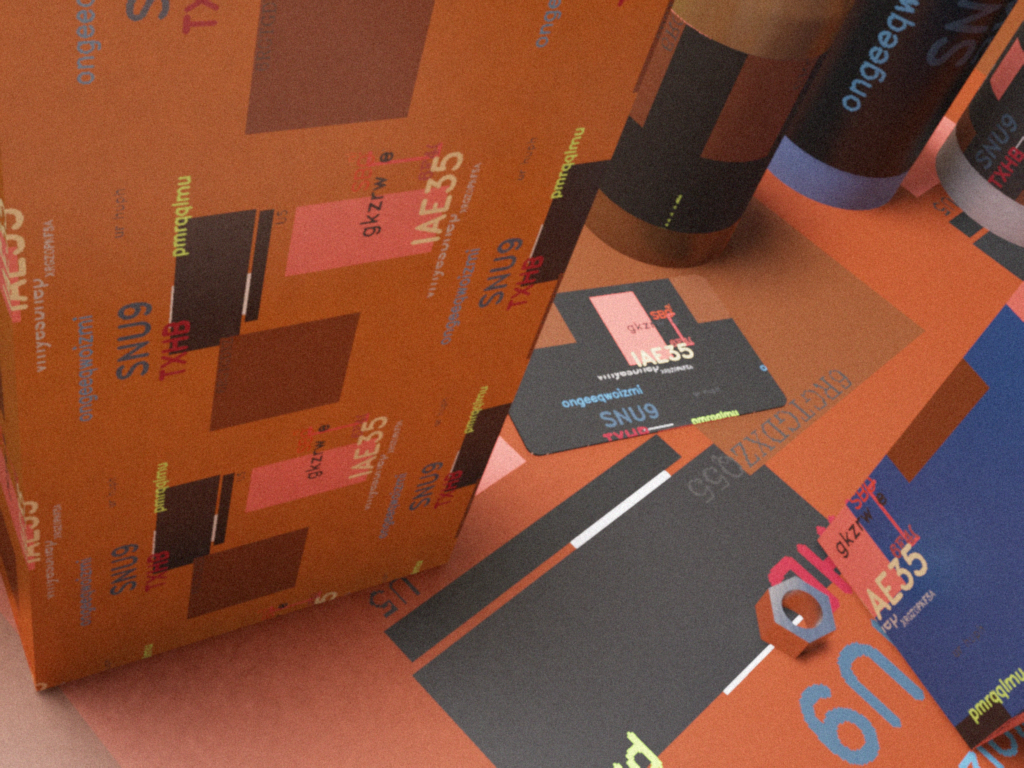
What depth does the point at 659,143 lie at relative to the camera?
0.345m

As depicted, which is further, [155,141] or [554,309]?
[554,309]

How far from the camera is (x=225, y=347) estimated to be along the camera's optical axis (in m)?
0.185

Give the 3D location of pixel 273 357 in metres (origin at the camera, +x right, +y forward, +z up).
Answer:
(-0.038, 0.193, 0.004)

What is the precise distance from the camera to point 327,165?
0.544 feet

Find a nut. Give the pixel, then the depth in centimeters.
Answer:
(803, 605), 29.8 centimeters

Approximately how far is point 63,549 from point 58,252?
7.0cm

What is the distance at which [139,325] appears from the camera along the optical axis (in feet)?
0.565

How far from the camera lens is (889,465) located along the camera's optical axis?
29.0 centimetres

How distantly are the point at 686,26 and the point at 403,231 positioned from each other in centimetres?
16.7

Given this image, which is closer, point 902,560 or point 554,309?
point 902,560

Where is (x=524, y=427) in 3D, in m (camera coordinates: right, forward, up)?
(0.003, 0.316, -0.011)

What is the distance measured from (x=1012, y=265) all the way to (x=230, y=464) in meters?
0.319

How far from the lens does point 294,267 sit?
0.179 meters

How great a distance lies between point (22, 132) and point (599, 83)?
0.082m

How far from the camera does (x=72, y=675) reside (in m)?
0.240

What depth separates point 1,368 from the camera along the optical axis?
180 mm

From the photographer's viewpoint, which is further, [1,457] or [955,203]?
[955,203]
